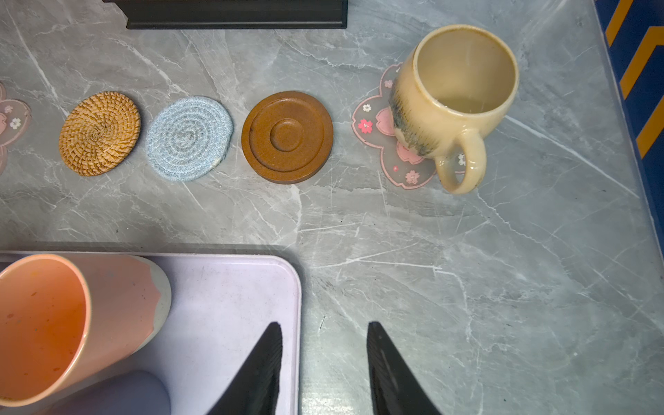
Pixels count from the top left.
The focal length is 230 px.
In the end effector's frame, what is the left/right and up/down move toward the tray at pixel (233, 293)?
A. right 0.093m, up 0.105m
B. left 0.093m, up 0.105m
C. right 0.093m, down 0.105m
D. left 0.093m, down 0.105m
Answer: D
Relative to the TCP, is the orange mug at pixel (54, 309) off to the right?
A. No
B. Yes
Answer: A
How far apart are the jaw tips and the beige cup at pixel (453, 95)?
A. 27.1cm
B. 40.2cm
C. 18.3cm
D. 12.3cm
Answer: A
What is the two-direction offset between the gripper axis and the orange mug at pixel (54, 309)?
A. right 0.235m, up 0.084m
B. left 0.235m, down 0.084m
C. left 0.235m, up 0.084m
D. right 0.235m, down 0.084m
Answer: B
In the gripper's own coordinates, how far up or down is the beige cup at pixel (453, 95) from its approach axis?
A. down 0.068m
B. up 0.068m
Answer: B
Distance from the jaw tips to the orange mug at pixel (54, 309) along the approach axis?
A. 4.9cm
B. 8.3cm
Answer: B
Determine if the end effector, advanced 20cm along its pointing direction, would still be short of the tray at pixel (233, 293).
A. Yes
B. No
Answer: B
